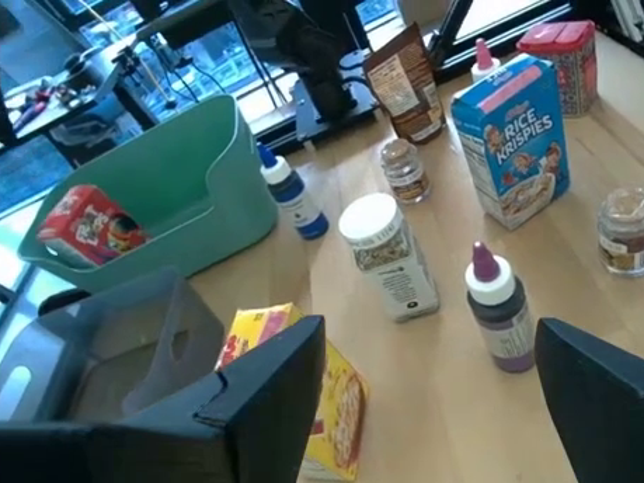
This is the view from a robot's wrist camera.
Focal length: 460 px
what depth is the purple bottle at
1. 5.4 cm 2. 9.2 cm 3. 15.7 cm 4. 26.7 cm
4. 26.7 cm
how should the end effector move to reach the yellow box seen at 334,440, relative to itself
1. right: 4.5 cm, down: 16.1 cm and forward: 14.5 cm 2. right: 4.5 cm, up: 16.1 cm and forward: 14.5 cm 3. left: 4.5 cm, down: 16.1 cm and forward: 14.5 cm 4. left: 4.5 cm, up: 16.1 cm and forward: 14.5 cm
3. left: 4.5 cm, down: 16.1 cm and forward: 14.5 cm
Project the fingertip-to-white-capped jar seen at 375,230 vector onto the approach axis: how long is it?
1. 6.7 cm 2. 20.8 cm 3. 14.3 cm 4. 9.8 cm
2. 20.8 cm
